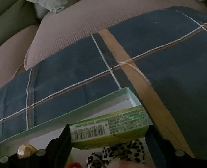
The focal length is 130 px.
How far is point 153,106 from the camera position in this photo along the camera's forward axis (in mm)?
183

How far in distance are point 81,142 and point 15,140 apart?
195mm

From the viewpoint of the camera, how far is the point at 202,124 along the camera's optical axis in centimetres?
14.2

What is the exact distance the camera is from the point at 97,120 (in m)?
0.104

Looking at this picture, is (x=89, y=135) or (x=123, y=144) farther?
(x=123, y=144)

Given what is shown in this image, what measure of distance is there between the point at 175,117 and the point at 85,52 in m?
0.238

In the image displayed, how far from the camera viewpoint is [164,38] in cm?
25.3

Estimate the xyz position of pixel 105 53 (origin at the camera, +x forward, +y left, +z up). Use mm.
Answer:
(283, -4, 65)

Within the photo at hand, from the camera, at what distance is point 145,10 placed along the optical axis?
0.366 metres

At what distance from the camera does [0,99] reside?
0.328m

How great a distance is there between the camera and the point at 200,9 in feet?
1.243

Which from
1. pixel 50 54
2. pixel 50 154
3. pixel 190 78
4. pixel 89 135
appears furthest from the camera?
pixel 50 54

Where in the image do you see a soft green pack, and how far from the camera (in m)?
[110,128], 0.098 m

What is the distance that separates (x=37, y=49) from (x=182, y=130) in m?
0.499

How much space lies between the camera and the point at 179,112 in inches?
6.46

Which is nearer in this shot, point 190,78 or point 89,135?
point 89,135

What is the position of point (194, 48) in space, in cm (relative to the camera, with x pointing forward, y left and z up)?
(21.0, -17.7, 7.2)

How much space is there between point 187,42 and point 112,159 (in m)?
0.250
